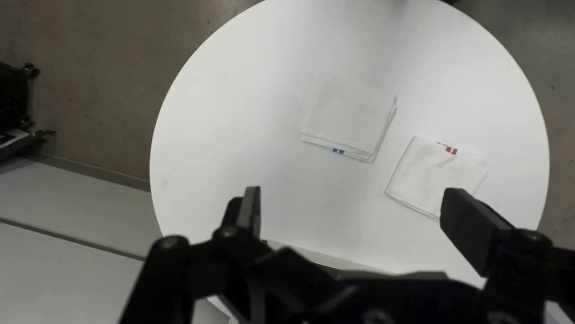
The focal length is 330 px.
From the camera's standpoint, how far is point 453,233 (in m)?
0.15

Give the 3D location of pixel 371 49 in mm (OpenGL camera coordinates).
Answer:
(170, 232, -678)

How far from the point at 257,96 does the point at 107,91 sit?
3.730 feet

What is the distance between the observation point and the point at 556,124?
138.1 centimetres

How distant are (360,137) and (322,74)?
0.16m

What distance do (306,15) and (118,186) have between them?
4.258 ft

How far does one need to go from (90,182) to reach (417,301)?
174.6 centimetres

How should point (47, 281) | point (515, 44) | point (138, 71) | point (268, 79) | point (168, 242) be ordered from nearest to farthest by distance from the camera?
point (168, 242) → point (268, 79) → point (47, 281) → point (515, 44) → point (138, 71)

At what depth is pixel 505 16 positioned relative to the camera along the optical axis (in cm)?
128.8

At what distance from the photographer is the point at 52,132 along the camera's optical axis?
5.366 feet

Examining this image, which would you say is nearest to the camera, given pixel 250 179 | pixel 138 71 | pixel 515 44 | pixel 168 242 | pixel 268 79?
pixel 168 242

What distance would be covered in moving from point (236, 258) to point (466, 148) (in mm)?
735

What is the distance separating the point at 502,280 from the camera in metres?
0.09

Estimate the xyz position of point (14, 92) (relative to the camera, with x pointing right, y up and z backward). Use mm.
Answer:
(-1284, 328, -1549)

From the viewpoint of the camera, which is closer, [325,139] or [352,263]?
[325,139]

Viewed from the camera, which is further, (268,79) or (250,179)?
(250,179)

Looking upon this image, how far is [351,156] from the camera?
0.74 metres

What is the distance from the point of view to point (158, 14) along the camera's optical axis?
55.48 inches

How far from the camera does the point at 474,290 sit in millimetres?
93

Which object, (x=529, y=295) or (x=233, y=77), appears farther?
(x=233, y=77)

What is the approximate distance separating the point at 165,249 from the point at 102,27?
1677 millimetres

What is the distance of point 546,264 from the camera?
0.10 m

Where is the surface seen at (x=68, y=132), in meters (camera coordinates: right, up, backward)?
(-1.082, 0.149, -1.628)
